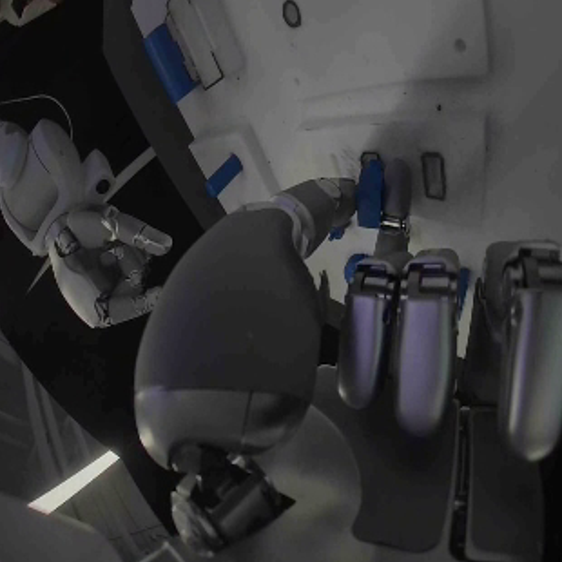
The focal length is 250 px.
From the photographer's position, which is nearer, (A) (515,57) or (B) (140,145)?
(A) (515,57)

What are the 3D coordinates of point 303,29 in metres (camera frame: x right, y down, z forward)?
(0.007, -0.101, 0.097)

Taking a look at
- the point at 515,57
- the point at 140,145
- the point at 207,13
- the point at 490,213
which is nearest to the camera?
the point at 515,57

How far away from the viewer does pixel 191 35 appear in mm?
144

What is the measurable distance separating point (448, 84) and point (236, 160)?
19.2cm

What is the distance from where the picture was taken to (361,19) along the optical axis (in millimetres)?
75

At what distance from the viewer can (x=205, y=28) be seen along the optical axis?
128mm

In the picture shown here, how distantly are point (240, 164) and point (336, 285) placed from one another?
0.157 metres

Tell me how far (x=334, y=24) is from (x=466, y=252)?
132mm

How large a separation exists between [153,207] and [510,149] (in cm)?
137.0

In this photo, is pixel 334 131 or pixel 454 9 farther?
pixel 334 131

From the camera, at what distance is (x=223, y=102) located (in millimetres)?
205

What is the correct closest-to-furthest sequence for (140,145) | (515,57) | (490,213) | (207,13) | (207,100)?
(515,57)
(490,213)
(207,13)
(207,100)
(140,145)

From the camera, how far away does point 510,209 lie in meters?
0.085

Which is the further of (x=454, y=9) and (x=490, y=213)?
(x=490, y=213)

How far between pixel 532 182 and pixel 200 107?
0.295m

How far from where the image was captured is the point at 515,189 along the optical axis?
0.254ft

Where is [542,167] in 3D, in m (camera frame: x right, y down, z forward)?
(0.112, -0.035, 0.060)

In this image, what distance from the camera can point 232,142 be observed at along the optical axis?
21.4cm

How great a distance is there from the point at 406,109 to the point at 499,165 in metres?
0.051

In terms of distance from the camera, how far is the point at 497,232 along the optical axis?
0.100 meters

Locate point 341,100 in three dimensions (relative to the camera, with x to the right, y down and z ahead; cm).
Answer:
(3.2, -8.2, 12.0)

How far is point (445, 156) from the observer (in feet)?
0.295
